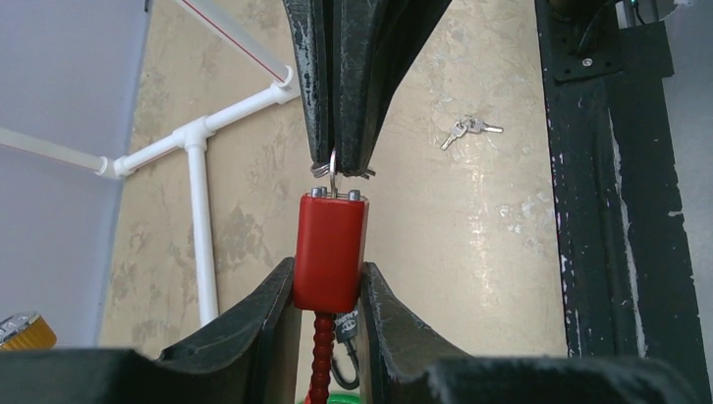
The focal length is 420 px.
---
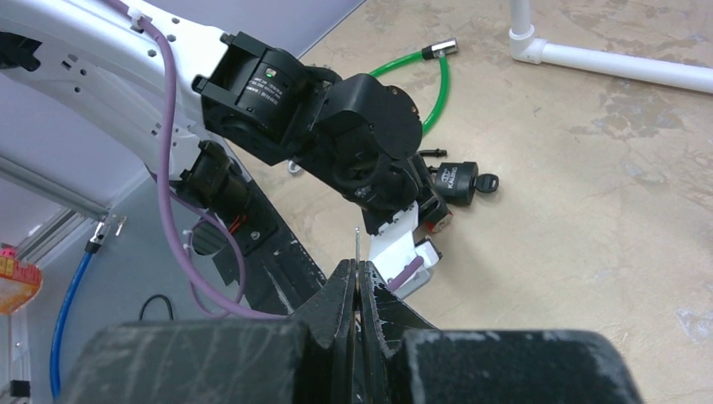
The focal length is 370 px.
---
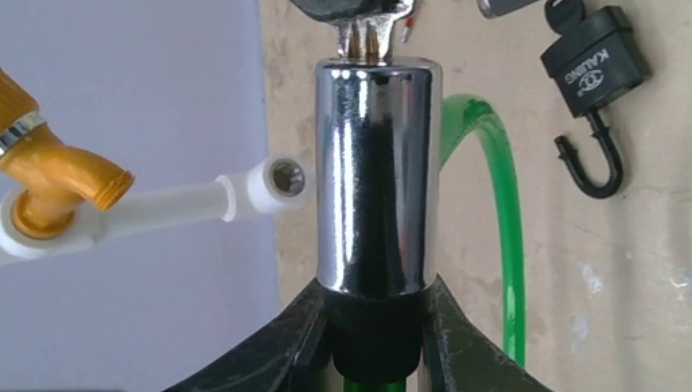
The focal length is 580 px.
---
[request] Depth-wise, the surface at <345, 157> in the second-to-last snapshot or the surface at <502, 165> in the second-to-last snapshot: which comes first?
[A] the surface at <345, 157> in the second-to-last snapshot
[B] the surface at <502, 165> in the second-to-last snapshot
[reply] A
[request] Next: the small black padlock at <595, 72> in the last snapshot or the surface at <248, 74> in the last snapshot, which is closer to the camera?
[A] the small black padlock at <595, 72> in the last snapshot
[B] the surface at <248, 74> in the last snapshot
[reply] A
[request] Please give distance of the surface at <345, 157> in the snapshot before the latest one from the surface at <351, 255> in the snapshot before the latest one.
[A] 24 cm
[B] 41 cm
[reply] A
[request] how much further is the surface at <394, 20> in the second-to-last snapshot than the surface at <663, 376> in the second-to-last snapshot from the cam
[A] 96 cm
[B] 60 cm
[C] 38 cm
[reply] C
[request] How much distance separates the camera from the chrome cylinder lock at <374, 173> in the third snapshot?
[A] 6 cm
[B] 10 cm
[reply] B
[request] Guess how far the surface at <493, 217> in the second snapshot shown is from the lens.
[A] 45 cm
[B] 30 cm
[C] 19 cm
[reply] A
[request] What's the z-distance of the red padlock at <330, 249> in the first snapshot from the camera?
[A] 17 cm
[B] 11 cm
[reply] B
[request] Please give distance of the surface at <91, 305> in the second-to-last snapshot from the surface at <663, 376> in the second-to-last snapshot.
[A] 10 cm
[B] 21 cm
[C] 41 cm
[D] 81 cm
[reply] D
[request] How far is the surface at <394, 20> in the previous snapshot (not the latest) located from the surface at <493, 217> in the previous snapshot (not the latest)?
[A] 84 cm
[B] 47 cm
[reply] B
